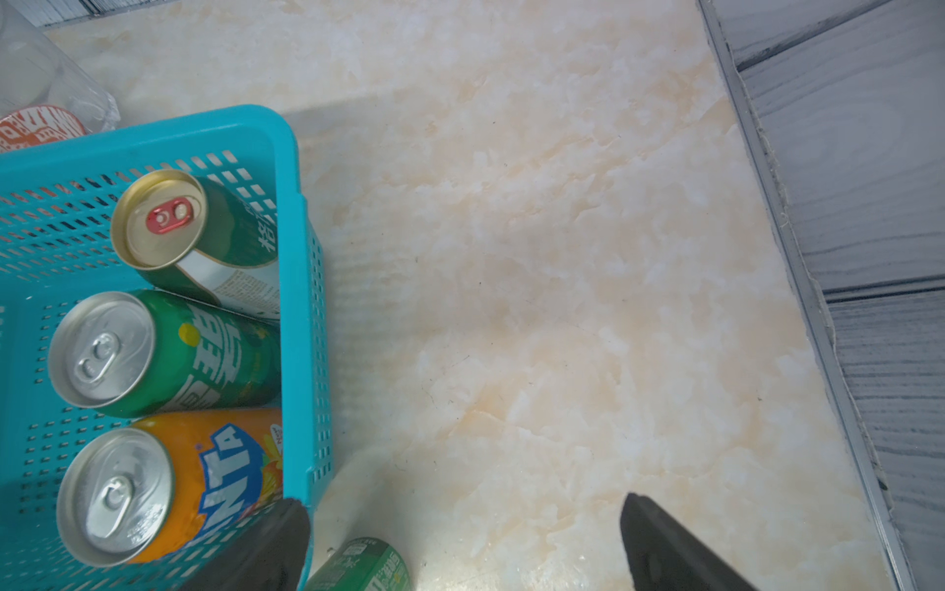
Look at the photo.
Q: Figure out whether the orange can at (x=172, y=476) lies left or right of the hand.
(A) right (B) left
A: B
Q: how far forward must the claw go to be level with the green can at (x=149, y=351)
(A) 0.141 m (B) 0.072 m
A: B
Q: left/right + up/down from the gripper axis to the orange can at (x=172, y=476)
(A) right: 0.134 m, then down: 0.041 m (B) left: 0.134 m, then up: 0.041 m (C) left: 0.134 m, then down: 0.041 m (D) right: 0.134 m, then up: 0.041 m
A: C
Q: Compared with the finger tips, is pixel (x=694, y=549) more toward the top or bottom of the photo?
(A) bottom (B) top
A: A
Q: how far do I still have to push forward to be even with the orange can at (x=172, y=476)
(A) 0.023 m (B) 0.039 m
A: B
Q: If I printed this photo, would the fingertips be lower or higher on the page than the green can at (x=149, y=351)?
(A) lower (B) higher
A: A
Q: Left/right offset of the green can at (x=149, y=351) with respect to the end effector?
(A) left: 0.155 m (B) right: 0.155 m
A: A
